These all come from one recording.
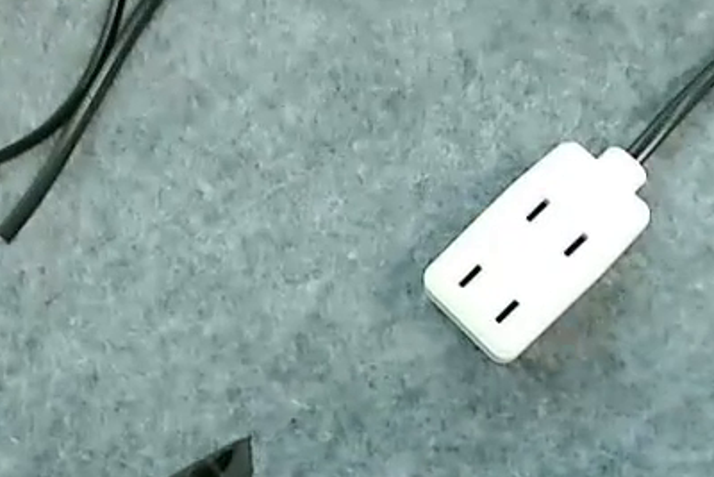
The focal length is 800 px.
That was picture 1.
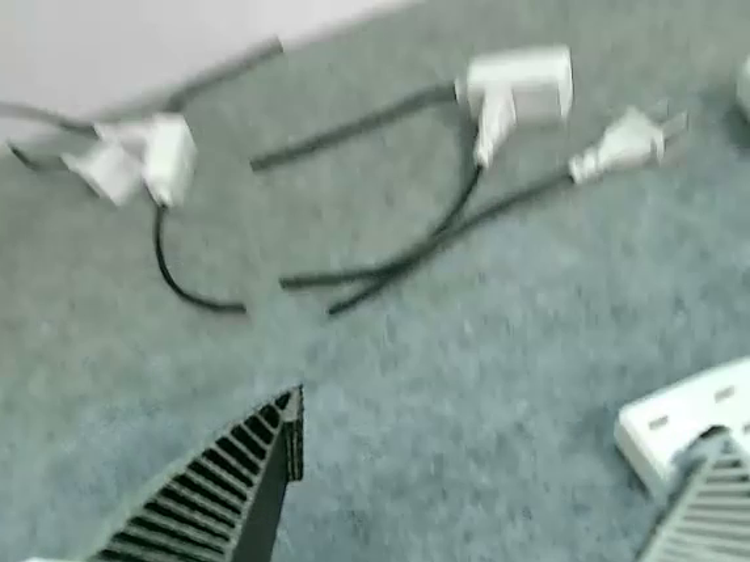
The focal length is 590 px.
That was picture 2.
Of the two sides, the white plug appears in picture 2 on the left.
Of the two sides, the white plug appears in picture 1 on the right.
